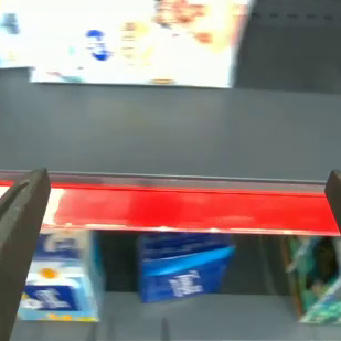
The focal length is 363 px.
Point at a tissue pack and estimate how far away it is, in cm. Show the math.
Position in the image: (116, 39)
Edge pixels: (27, 40), (240, 40)
Span in the image = 240 − 27 = 213 px
Real span ≈ 20.1 cm
Distance = focal length × real span / span in the image = 363 × 20.1 / 213 = 34.3 cm
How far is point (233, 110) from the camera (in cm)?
36.6
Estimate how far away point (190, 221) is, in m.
0.306
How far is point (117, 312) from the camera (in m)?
0.648
